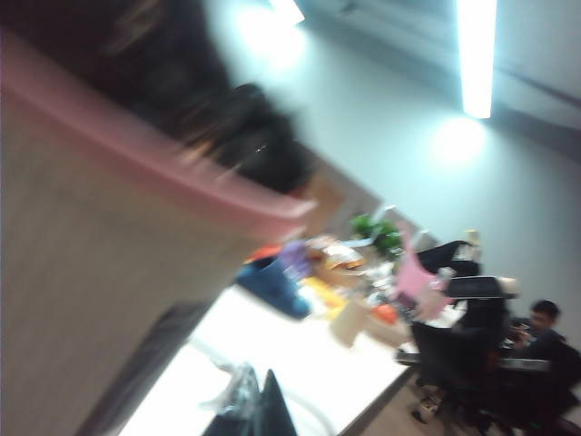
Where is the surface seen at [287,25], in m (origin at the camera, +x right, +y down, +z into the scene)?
(-0.154, -2.707, 5.798)

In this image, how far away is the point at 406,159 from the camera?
498.3cm

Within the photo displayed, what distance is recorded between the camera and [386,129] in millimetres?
5127

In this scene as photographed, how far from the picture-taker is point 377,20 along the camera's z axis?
5.36 meters

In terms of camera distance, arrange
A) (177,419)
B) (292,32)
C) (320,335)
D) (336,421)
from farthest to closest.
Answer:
1. (292,32)
2. (320,335)
3. (336,421)
4. (177,419)

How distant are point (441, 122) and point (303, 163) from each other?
16.811 feet

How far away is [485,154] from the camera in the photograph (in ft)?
15.59

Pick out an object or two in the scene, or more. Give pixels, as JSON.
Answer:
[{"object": "ring lid", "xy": [164, 167]}, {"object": "seated person", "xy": [540, 331]}, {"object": "black garbage bag", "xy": [231, 123]}]

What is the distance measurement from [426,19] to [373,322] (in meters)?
4.44

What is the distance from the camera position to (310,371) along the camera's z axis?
0.68 m

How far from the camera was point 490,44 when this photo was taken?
3.83 metres

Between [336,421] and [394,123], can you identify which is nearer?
[336,421]

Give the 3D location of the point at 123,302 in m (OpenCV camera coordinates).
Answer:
(-0.081, 0.039, 0.193)

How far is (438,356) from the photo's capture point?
41.6 cm

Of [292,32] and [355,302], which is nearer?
[355,302]

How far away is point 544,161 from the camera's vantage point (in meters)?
4.56

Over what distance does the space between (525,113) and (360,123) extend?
185.6cm

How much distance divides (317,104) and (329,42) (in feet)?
2.96
